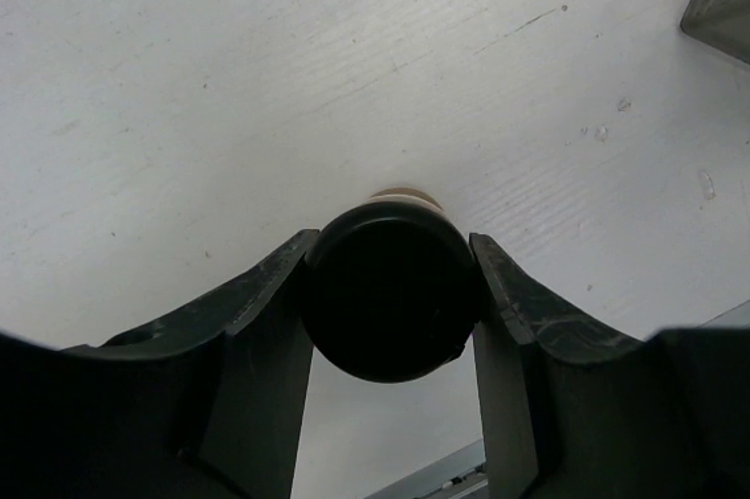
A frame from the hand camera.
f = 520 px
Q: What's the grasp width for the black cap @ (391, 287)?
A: Approx. 4.2cm.
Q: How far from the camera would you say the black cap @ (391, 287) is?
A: Approx. 12.1cm.
